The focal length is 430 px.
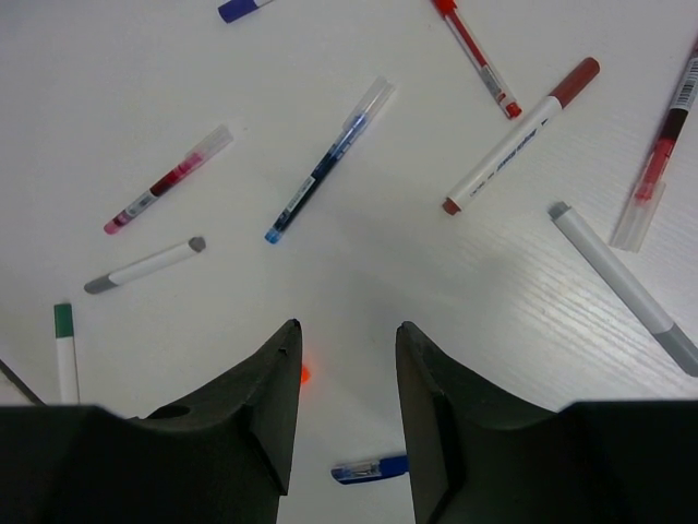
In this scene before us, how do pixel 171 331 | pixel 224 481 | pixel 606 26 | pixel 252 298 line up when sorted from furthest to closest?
pixel 171 331 > pixel 252 298 > pixel 606 26 > pixel 224 481

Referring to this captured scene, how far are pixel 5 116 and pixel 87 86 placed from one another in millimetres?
105

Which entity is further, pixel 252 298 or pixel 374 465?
pixel 252 298

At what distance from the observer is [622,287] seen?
9.80 inches

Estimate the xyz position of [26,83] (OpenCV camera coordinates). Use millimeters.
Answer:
(-316, -176, 406)

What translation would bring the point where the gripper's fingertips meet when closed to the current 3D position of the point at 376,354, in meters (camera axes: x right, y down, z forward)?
(0.016, 0.038, 0.147)

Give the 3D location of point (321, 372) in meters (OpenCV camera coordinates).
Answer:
(-0.026, 0.076, 0.308)

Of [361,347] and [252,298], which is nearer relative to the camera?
[361,347]

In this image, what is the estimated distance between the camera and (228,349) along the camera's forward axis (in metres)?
0.332

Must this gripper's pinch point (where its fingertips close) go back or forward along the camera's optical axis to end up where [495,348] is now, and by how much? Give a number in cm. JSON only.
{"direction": "forward", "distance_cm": 12.4}

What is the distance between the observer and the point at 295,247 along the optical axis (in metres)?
0.317

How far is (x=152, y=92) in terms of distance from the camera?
36.0cm

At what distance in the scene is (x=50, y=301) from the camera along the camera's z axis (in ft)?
1.282

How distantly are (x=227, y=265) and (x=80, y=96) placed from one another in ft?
0.724

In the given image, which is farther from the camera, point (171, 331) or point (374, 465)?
point (171, 331)

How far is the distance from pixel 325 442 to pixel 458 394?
0.248 meters

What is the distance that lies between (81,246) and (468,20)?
36.5 centimetres

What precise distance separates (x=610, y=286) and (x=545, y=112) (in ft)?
0.366

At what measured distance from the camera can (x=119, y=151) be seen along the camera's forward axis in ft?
1.212

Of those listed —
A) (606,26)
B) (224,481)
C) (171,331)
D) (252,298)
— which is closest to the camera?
(224,481)

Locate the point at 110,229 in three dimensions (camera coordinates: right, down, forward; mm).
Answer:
(-212, -32, 366)

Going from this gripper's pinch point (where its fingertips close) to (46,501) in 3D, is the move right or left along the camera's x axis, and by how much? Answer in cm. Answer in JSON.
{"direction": "left", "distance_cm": 1.9}

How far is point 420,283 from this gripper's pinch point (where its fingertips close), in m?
0.146

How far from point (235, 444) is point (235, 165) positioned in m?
0.300

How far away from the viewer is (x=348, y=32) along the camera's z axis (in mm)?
307

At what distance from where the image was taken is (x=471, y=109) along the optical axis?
280 mm

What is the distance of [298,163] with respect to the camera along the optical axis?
317 millimetres
